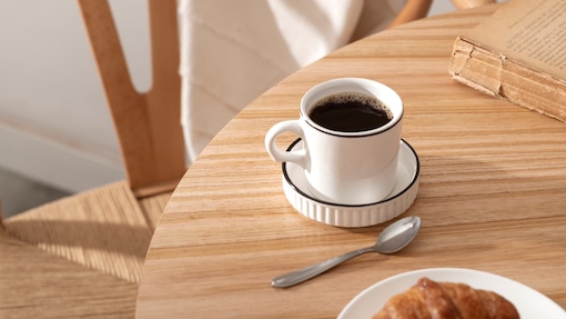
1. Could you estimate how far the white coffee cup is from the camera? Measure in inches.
38.9 inches
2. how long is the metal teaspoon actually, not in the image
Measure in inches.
4.9 inches
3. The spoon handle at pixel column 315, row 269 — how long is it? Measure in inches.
3.2 inches
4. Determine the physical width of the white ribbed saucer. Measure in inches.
4.2 inches
